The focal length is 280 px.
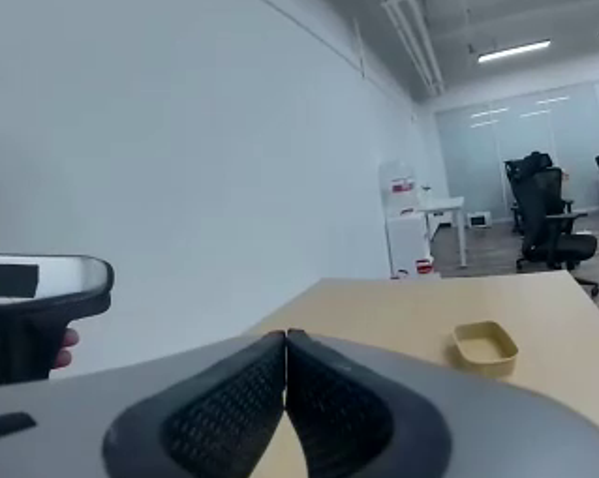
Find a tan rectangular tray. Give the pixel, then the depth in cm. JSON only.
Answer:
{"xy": [487, 345], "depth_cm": 56.7}

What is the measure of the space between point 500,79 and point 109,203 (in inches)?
224.69

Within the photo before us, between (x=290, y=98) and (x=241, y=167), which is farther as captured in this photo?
(x=290, y=98)

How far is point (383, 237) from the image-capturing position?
7.107 feet

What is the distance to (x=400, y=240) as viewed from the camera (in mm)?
2168

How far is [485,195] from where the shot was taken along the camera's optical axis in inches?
173.42

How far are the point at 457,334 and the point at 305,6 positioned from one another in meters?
1.814

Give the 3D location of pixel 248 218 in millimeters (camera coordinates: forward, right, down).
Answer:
(925, -169, -67)

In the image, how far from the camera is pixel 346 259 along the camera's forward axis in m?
1.563

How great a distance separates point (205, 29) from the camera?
0.742 meters

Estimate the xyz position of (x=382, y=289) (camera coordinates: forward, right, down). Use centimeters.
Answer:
(106.4, 31.3, 19.7)

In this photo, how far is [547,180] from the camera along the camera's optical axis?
2.196m

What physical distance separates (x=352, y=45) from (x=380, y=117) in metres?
0.705

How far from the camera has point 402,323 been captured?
2.584 feet

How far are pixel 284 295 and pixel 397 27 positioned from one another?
2723 mm

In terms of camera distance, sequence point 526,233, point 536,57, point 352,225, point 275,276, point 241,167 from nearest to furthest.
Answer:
point 241,167, point 275,276, point 352,225, point 526,233, point 536,57

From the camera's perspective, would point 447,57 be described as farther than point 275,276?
Yes

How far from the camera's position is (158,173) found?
64.4 centimetres
